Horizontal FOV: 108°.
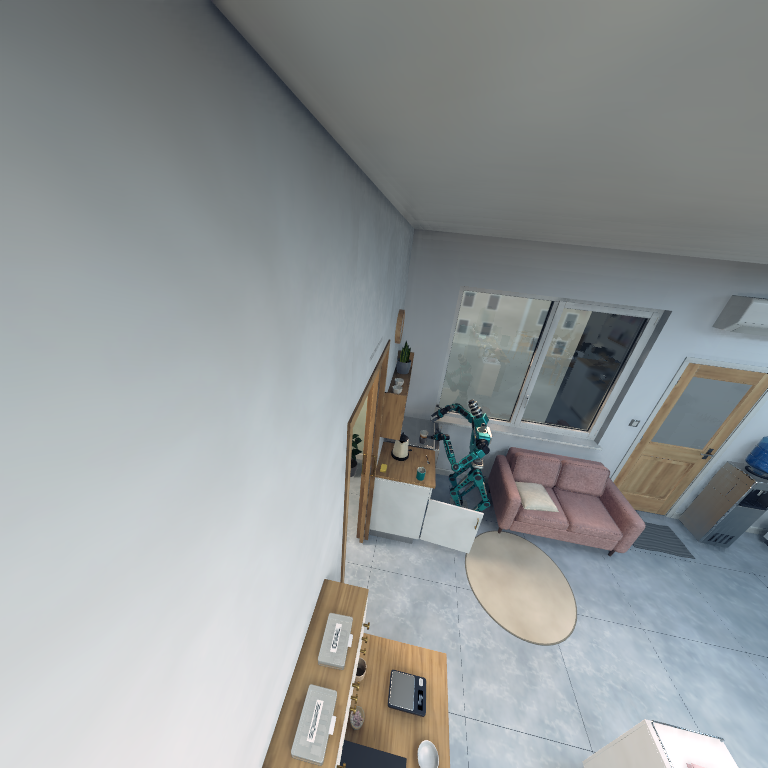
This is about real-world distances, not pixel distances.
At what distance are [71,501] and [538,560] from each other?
365.1 centimetres

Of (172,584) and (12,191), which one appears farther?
(172,584)

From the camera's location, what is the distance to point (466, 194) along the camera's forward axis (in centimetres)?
85.5

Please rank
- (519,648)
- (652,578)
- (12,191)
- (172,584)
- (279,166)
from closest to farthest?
(12,191)
(172,584)
(279,166)
(519,648)
(652,578)

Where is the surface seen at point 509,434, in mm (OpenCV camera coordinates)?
(1504, 605, 3324)

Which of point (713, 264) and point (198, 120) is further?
point (713, 264)

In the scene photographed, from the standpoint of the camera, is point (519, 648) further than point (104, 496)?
Yes

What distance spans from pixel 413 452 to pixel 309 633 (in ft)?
6.777

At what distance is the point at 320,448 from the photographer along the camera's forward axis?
722 mm

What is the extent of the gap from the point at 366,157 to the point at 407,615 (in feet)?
9.778

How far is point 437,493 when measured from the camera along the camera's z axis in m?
3.513

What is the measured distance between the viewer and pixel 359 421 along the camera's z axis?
3662 millimetres

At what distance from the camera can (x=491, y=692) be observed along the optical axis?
77.06 inches

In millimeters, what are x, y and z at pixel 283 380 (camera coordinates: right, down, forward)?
(-165, -6, 455)

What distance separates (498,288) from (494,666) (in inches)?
123.42

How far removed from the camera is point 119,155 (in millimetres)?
179

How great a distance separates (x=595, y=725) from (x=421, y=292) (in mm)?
3535

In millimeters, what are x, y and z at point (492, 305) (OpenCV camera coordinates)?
(1734, -1254, 4432)

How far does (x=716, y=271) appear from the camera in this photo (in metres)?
2.389

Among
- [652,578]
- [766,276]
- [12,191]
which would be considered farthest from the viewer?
[652,578]

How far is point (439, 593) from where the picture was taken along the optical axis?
249.0 cm

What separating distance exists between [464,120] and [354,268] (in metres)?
0.440

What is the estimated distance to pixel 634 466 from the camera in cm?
332.6
